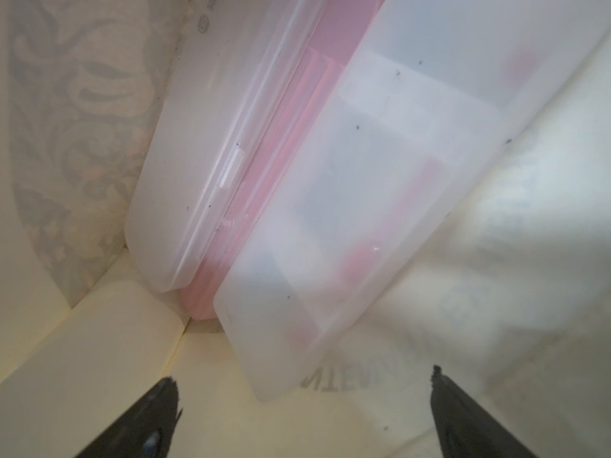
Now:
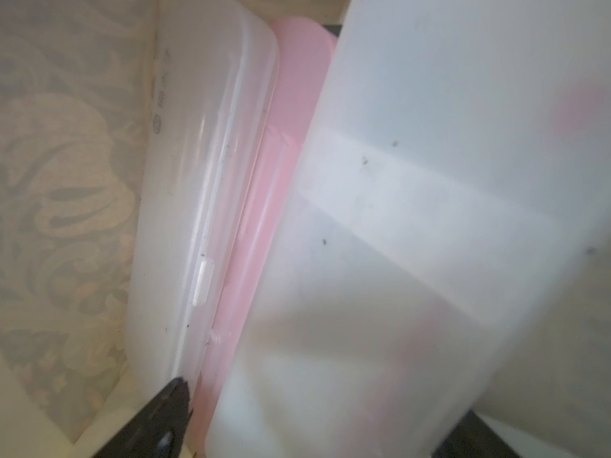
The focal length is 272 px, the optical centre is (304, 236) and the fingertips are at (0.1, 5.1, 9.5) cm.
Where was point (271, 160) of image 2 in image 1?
[310, 74]
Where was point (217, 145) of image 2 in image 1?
[270, 51]
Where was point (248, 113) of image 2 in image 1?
[298, 32]
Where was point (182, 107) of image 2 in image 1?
[238, 12]
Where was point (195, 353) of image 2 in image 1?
[205, 236]
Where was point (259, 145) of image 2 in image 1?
[298, 62]
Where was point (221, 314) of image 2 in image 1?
[236, 203]
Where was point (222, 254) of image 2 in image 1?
[249, 149]
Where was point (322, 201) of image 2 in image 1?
[358, 101]
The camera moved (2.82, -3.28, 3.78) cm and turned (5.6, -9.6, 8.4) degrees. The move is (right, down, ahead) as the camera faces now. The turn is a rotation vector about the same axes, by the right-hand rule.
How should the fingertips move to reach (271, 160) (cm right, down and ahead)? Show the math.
Match in image 1: (310, 74)
Lens distortion: small
With the camera's turn undone = (310, 74) rotated by (-5.6, 9.6, -8.4) degrees = (333, 104)
Disparity in x = 333 - 271 = 62 px
Pixels from centre = 333 - 304 = 29 px
Depth = (focal length * move right - pixels from centre * move ahead) / disparity = (272 * 2.82 - 29 * 3.78) / 62 = (767.04 - 109.62) / 62 = 657.42 / 62 = 10.6 cm
Right of the camera ~ -1.3 cm
Down from the camera ~ -2.8 cm
From the fingertips = (right, down, depth) - fingertips = (-1.3, -2.8, 10.6) - (0.1, 5.1, 9.5) = (-1.4, -7.9, 1.1) cm
Is that point where the fingertips would close? no
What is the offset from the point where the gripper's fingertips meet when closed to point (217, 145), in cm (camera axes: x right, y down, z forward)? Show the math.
Match in image 1: (270, 51)
Lens distortion: small
With the camera's turn undone = (270, 51) rotated by (-5.6, 9.6, -8.4) degrees = (293, 93)
Disparity in x = 293 - 217 = 76 px
Pixels from centre = 293 - 304 = -11 px
Depth = (focal length * move right - pixels from centre * move ahead) / disparity = (272 * 2.82 - (-11) * 3.78) / 76 = (767.04 - (-41.58)) / 76 = 808.62 / 76 = 10.6 cm
Right of the camera ~ -3.4 cm
Down from the camera ~ -3.3 cm
From the fingertips = (right, down, depth) - fingertips = (-3.4, -3.3, 10.6) - (0.1, 5.1, 9.5) = (-3.5, -8.4, 1.1) cm
Is that point where the fingertips would close? no
